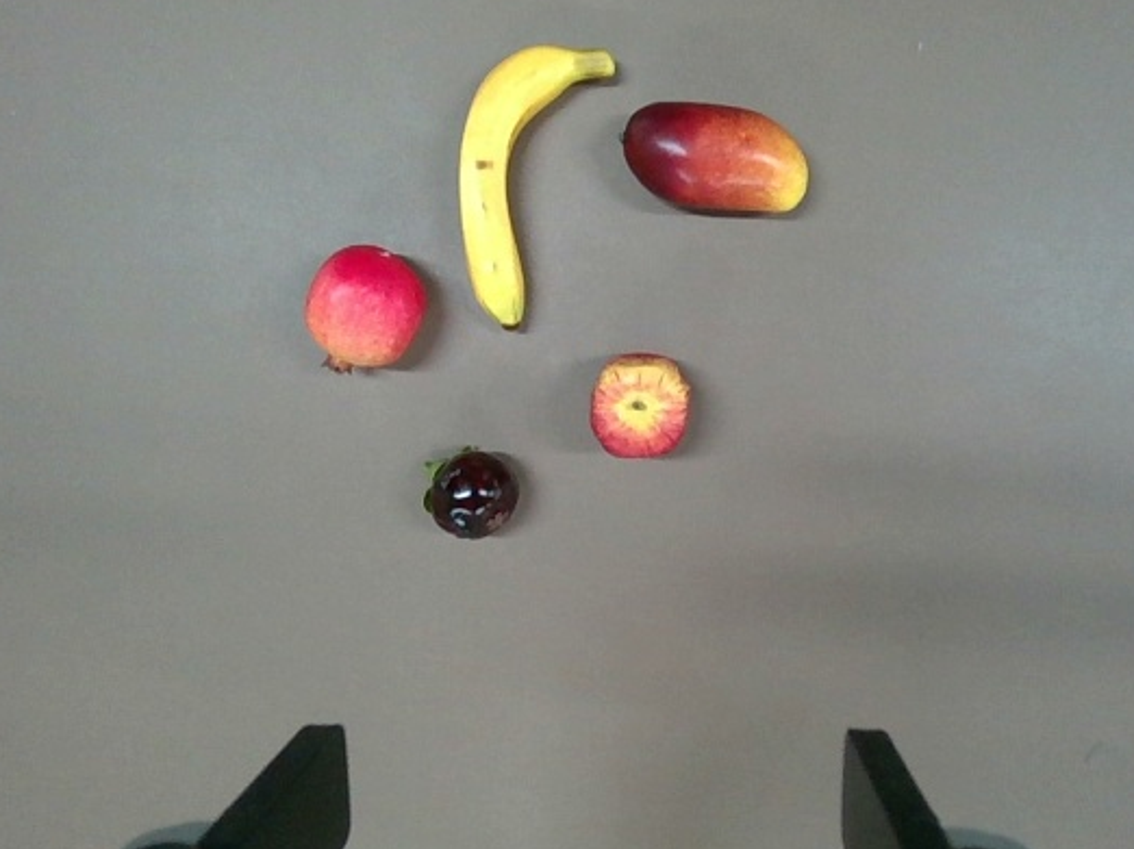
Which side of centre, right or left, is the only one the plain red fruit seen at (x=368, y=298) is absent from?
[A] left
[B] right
[B]
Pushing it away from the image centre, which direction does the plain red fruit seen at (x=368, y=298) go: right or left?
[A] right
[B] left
[B]
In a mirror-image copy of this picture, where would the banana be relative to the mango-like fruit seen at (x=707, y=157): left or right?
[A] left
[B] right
[B]
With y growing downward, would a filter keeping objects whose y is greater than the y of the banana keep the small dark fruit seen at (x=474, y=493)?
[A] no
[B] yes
[B]
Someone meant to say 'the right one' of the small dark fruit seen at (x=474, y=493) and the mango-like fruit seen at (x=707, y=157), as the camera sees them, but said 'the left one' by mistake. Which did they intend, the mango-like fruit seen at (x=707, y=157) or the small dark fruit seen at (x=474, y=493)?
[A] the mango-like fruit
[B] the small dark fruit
[A]
